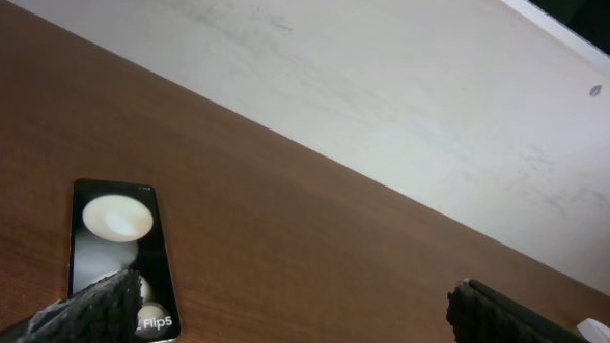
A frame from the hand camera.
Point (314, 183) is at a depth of 21.5 inches.
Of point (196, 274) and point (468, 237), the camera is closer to point (196, 274).
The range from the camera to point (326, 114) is 24.2 inches.
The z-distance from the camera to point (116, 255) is 10.5 inches.
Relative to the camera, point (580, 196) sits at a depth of 27.3 inches.
